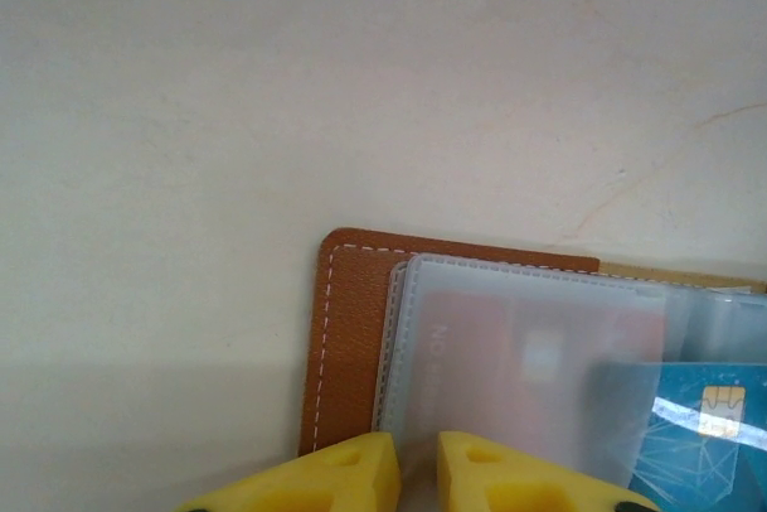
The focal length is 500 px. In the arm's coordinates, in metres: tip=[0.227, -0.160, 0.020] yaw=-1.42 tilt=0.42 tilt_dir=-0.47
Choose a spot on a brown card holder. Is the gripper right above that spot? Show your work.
Brown card holder: at (346, 346)
Going straight down, the gripper lands at: (410, 451)
Error right in the picture ~ -0.012 m
Error up in the picture ~ 0.021 m
Picture right, in the arm's axes = (cos(yaw), sin(yaw)) = (cos(-1.42), sin(-1.42)) = (0.150, -0.989)
Picture up, in the arm's axes = (-sin(yaw), cos(yaw)) = (0.989, 0.150)
Move = error right * picture right + error up * picture up = -0.012 * (0.150, -0.989) + 0.021 * (0.989, 0.150) = (0.019, 0.015) m
New position = tip + move = (0.227, -0.160) + (0.019, 0.015) = (0.246, -0.145) m
Distance to move = sqrt(0.019**2 + 0.015**2) = 0.024 m
Lined up (within 0.02 m)? 0.024 >= 0.02, so no
